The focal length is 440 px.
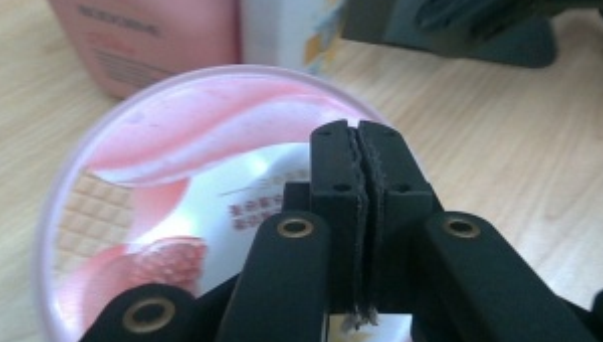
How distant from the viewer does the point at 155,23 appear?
0.14 metres

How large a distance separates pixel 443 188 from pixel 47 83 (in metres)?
0.19

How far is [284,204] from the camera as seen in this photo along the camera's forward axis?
0.09 metres

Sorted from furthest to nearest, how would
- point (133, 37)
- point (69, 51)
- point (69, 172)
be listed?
point (69, 51) → point (133, 37) → point (69, 172)

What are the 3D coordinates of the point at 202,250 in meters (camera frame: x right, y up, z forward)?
(-0.024, -0.019, 0.105)

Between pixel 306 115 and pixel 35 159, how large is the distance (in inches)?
5.04

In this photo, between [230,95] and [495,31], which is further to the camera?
[495,31]

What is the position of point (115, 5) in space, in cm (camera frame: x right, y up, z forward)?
(-5.8, 5.2, 13.4)

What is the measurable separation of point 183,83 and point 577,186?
0.18 meters

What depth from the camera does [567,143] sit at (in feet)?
0.69

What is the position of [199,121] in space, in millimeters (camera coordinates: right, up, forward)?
(-28, 14, 120)

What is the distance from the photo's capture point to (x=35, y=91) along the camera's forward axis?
198 millimetres

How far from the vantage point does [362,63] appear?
0.729 ft

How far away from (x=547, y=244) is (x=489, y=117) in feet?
0.21

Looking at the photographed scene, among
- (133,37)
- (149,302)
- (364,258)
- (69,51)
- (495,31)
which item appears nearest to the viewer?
(149,302)

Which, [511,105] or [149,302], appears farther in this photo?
[511,105]

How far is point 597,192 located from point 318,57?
150mm

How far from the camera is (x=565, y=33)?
0.807ft

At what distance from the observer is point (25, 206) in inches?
6.88

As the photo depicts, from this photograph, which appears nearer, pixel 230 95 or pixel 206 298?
pixel 206 298

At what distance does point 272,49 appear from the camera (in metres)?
0.14

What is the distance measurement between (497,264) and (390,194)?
0.02 m

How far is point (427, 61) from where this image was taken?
227mm
